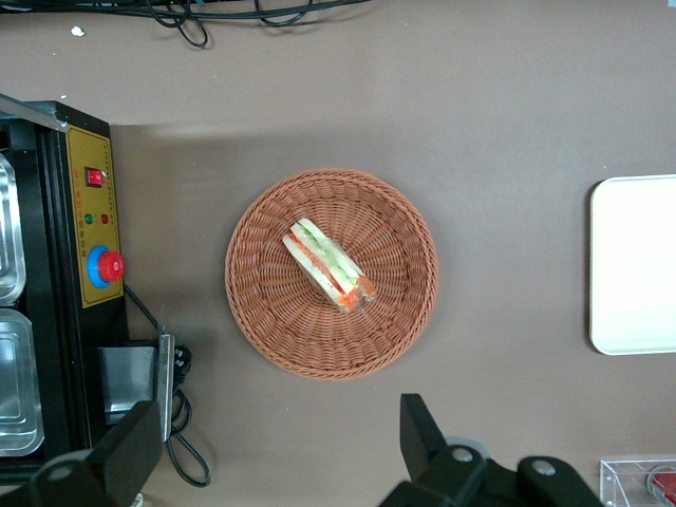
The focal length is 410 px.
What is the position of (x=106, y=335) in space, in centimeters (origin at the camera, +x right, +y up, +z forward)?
(-32.8, -10.7, 56.9)

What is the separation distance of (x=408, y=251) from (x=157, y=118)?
41.7 centimetres

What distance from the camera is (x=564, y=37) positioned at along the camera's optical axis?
22.98 inches

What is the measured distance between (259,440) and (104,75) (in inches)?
23.60

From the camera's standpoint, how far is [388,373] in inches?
24.83

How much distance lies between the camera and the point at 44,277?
1.586 feet

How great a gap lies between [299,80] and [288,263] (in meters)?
0.267

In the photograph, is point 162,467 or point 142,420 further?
point 162,467

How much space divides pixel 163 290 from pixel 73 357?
0.152 metres

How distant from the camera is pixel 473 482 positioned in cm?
9.4

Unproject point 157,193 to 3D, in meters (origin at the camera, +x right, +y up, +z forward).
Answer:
(-0.274, 0.098, 0.611)

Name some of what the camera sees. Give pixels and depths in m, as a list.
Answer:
- basket (331, 274): 0.508 m

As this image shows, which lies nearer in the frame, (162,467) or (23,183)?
(23,183)

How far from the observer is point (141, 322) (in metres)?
0.629

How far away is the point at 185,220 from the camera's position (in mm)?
614

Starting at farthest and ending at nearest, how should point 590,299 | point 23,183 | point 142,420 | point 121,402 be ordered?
point 590,299
point 121,402
point 23,183
point 142,420

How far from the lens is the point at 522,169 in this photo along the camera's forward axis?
1.971ft

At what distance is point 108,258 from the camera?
0.548 metres
